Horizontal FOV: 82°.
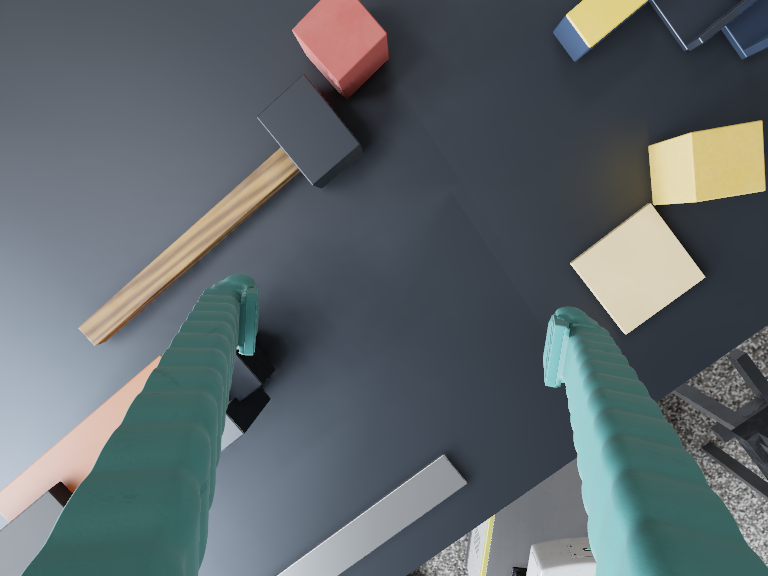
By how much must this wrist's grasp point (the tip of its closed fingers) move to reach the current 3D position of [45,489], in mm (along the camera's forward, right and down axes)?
(274, -452, 237)

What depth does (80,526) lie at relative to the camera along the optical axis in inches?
2.84

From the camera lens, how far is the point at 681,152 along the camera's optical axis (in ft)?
1.730

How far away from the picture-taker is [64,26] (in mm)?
606

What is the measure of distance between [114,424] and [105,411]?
20 mm

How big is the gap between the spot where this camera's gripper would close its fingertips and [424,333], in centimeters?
35.0

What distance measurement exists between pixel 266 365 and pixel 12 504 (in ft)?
1.216

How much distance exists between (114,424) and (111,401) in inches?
1.20

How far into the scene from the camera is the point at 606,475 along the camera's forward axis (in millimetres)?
115

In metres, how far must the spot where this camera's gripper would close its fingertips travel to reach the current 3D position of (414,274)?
0.337

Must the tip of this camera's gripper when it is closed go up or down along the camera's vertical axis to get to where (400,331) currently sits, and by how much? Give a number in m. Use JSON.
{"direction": "down", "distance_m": 0.039}

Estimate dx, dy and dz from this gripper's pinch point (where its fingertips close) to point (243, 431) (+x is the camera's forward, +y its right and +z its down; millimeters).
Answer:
(240, -184, 151)

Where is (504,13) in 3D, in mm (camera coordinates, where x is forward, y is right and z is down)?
(579, 158, -359)

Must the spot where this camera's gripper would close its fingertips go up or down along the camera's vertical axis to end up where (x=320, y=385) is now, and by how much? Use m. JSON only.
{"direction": "down", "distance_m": 0.122}

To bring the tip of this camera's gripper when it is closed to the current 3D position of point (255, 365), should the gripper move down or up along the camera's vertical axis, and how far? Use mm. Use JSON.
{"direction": "down", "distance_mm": 79}

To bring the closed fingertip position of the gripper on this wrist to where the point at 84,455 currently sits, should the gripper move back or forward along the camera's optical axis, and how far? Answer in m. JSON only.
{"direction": "forward", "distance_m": 0.264}

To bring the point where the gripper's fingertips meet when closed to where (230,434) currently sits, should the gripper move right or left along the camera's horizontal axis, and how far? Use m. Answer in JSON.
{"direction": "left", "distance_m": 0.200}

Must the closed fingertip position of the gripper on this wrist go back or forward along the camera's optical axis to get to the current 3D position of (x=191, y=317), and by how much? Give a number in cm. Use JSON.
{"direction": "back", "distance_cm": 9.7}

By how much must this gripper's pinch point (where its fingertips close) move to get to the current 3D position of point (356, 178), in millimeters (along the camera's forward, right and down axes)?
(316, -50, -177)

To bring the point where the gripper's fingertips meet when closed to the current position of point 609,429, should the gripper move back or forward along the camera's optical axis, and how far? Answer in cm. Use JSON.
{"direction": "back", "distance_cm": 17.1}
